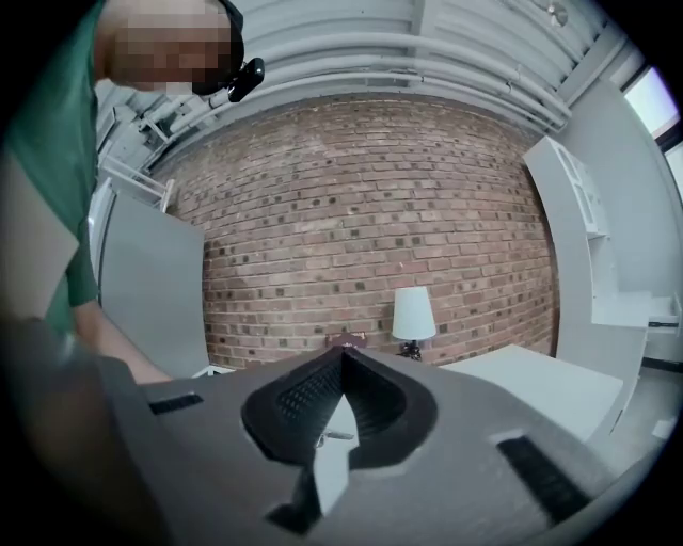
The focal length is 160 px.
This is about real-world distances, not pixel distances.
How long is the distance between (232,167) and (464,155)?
1.47 meters

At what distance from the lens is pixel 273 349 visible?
26.82 inches

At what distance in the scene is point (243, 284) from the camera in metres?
0.73

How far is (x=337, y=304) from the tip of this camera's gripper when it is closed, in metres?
0.59

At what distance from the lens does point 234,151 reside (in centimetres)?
84.5

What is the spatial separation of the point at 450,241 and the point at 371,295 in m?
0.46

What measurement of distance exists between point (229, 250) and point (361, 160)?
84.6 centimetres

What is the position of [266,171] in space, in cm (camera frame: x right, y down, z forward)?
(-44.5, -56.5, 79.4)

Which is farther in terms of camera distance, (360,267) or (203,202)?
(203,202)

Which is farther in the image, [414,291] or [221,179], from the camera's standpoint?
[221,179]

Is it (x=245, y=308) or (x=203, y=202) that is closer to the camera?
(x=245, y=308)

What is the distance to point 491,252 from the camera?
65.1 cm

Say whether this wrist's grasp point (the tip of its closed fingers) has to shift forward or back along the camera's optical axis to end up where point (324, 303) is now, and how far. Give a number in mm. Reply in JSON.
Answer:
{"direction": "forward", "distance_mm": 583}

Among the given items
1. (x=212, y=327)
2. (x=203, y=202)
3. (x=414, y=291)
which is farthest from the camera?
(x=203, y=202)

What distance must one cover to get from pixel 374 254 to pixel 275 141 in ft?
3.10

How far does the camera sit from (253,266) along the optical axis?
73.4cm

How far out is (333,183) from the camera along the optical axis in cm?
74.9

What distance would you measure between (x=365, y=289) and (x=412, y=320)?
9.50 inches

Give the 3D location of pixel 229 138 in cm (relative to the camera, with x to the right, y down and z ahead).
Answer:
(-87.0, -100.5, 87.4)

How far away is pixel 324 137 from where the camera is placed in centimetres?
79.2

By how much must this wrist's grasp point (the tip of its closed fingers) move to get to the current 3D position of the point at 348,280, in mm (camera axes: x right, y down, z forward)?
(29, 0, 586)

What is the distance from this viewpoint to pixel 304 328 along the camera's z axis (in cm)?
68.3

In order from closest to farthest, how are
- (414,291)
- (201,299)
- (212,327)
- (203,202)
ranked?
(414,291) → (201,299) → (212,327) → (203,202)

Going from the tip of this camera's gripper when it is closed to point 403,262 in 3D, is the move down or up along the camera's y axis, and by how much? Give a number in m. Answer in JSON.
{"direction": "up", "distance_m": 0.080}

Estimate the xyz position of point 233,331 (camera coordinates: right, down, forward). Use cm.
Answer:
(-56.8, 32.1, 70.4)

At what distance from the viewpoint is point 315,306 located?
0.69m

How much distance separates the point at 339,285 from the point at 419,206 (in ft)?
1.75
